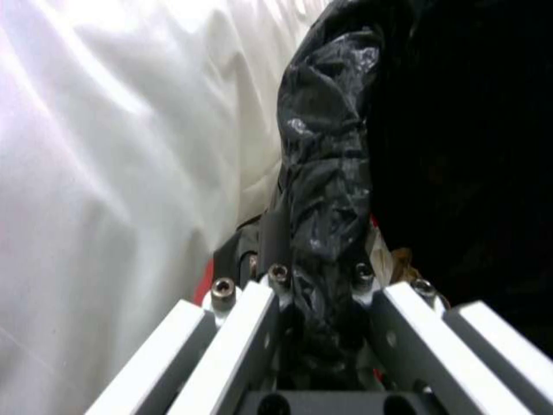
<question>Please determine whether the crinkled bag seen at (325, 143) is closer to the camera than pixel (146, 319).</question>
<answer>yes</answer>
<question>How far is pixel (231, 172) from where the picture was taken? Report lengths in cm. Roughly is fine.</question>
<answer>21 centimetres, roughly.</answer>
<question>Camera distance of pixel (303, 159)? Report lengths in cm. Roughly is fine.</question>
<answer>11 centimetres or so.</answer>
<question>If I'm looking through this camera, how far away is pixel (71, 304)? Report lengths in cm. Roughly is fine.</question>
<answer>Somewhere near 11 centimetres.</answer>
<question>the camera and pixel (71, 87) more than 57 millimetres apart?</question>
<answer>yes</answer>
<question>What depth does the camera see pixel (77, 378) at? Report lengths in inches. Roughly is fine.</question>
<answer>I'd say 4 inches.</answer>
